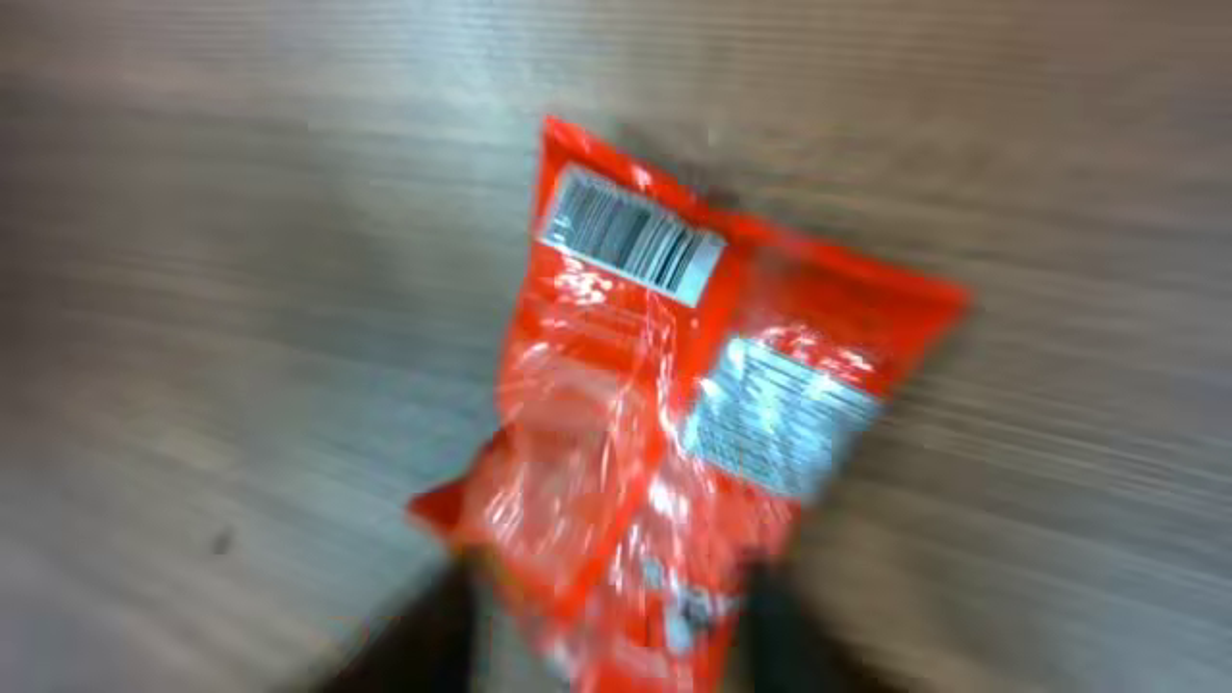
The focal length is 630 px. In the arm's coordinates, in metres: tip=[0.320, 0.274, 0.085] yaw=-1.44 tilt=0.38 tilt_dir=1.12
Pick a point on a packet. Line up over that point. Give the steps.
Packet: pixel (717, 343)
Spot straight below the gripper: (690, 436)
Gap right in the image ≈ 0.006 m
Gap up in the image ≈ 0.023 m
Image right, in the arm's axes = (cos(yaw), sin(yaw)) = (cos(-1.44), sin(-1.44)) = (0.130, -0.991)
Image up, in the arm's axes = (-sin(yaw), cos(yaw)) = (0.991, 0.130)
Move = gap right × image right + gap up × image up = 0.006 × (0.130, -0.991) + 0.023 × (0.991, 0.130) = (0.024, -0.003) m
Target = tip + move = (0.320, 0.274) + (0.024, -0.003) = (0.344, 0.271) m
Distance to move = √(0.024² + (-0.003)²) = 0.024 m
Lined up before the move (within 0.02 m)? 0.024 ≥ 0.02, so no
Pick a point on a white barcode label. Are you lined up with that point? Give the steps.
White barcode label: pixel (609, 228)
Spot straight below the gripper: (690, 436)
Gap right in the image ≈ -0.021 m
Gap up in the image ≈ 0.049 m
Image right, in the arm's axes = (cos(yaw), sin(yaw)) = (cos(-1.44), sin(-1.44)) = (0.130, -0.991)
Image up, in the arm's axes = (-sin(yaw), cos(yaw)) = (0.991, 0.130)
Move = gap right × image right + gap up × image up = -0.021 × (0.130, -0.991) + 0.049 × (0.991, 0.130) = (0.046, 0.027) m
Target = tip + move = (0.320, 0.274) + (0.046, 0.027) = (0.366, 0.301) m
Distance to move = √(0.046² + 0.027²) = 0.053 m
Lined up (within 0.02 m)? 0.053 ≥ 0.02, so no
